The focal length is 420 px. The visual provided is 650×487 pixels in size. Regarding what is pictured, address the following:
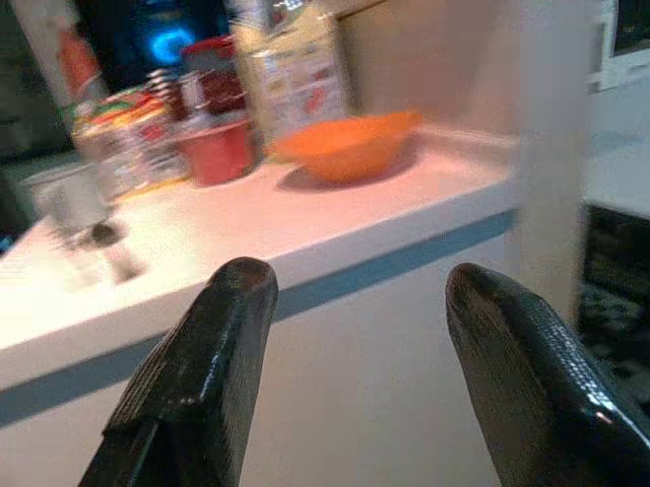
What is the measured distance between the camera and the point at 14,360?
0.297m

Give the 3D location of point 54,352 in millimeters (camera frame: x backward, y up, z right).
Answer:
(-303, -82, -203)

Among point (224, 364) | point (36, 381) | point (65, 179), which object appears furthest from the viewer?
point (65, 179)

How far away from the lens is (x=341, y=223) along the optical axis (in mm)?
371

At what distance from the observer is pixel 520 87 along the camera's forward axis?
1.233 ft

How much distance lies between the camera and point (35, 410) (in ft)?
1.052

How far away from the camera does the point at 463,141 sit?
0.457 metres

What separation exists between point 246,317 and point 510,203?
387 mm

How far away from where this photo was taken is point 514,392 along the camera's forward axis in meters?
0.068

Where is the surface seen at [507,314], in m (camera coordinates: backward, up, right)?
(-0.072, -0.013, 0.032)

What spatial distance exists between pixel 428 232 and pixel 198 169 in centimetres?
37.5

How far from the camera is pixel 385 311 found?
16.03 inches

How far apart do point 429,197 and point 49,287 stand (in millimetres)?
368

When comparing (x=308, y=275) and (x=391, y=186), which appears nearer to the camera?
(x=308, y=275)

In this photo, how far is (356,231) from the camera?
354 millimetres

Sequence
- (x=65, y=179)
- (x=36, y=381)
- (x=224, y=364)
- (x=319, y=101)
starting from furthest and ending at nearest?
(x=319, y=101), (x=65, y=179), (x=36, y=381), (x=224, y=364)

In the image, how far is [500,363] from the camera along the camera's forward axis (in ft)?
0.241

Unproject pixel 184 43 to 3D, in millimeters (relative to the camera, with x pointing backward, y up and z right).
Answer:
(-774, 378, -272)

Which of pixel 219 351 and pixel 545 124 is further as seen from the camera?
pixel 545 124

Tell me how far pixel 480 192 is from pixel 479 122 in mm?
102

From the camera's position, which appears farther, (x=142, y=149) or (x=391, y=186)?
(x=142, y=149)

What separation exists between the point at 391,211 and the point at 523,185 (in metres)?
0.144

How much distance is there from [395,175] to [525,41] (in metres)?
0.174
